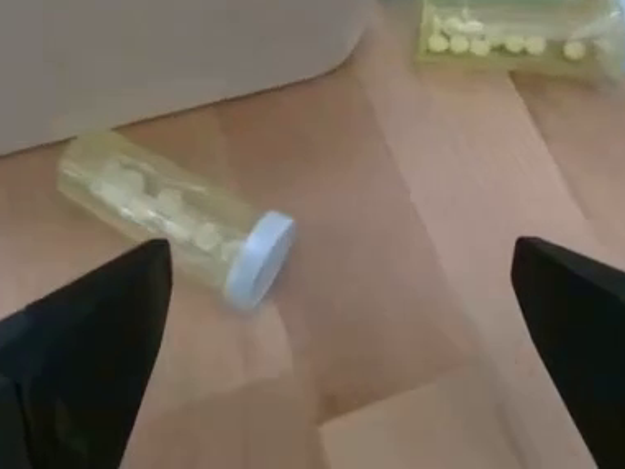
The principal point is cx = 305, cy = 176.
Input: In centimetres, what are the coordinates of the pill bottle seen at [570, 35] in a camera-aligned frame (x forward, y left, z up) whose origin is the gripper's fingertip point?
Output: (4.8, -6.8, 6.0)
